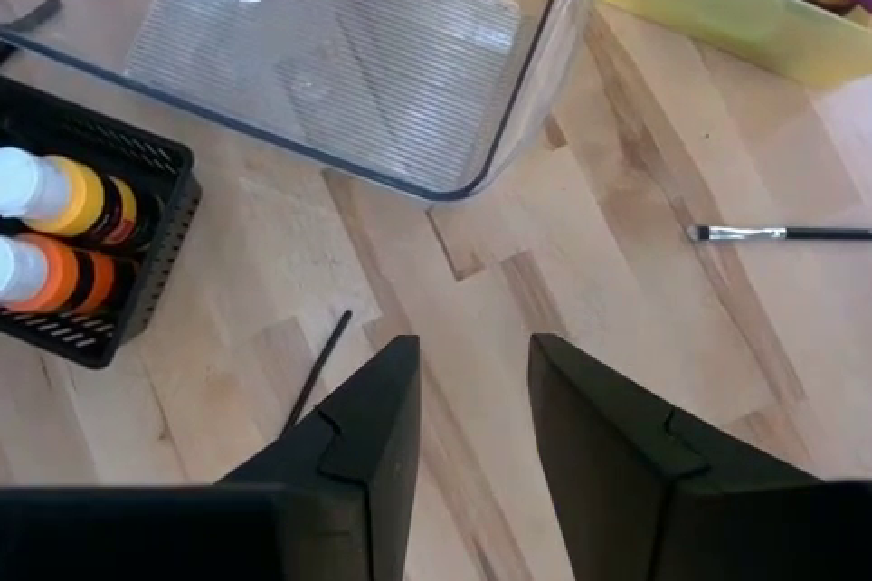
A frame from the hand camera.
fingertip plane to the matt black plastic basket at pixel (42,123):
22 cm
the yellow plastic bin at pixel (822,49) ahead of fingertips along the gripper's axis:
21 cm
the matt black plastic basket alignment move from the gripper axis:
21 cm to the left, 2 cm up
end effector lateral offset to the yellow plastic bin:
18 cm to the right
the yellow plastic bin above/below tool axis (wrist cam):
5 cm up
